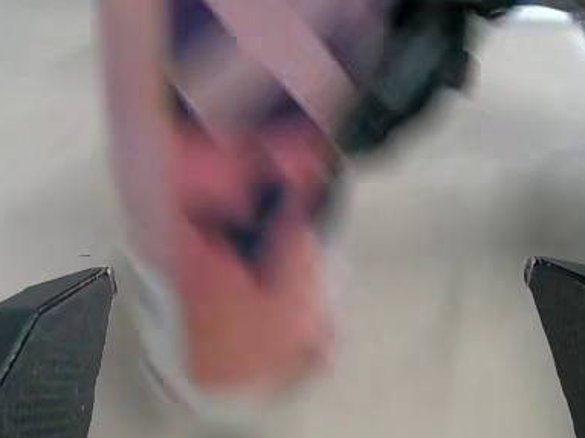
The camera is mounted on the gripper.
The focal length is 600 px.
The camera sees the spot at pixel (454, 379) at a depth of 24.5 cm.
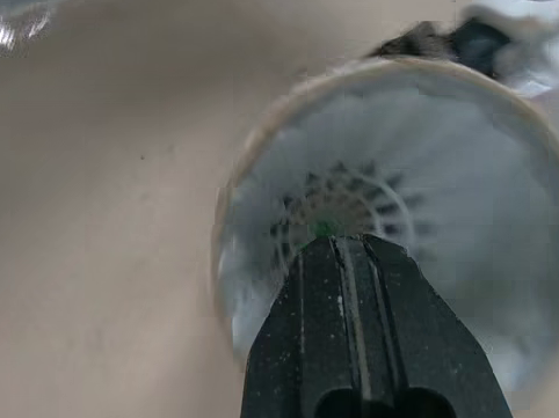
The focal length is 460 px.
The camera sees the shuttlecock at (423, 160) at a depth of 10.8 cm.
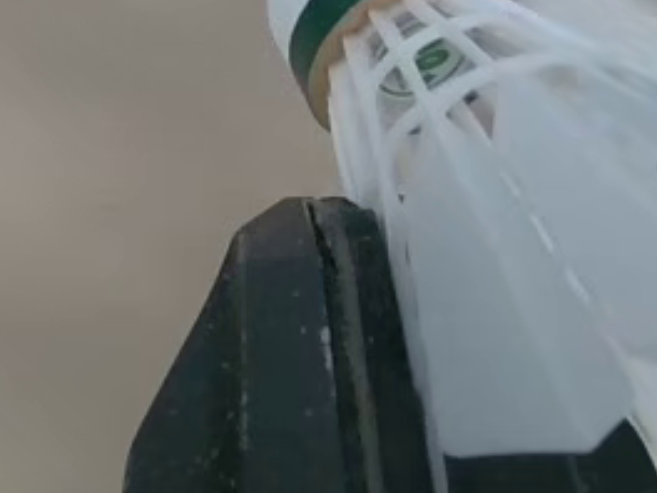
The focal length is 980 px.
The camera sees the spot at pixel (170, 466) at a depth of 6.4 cm.
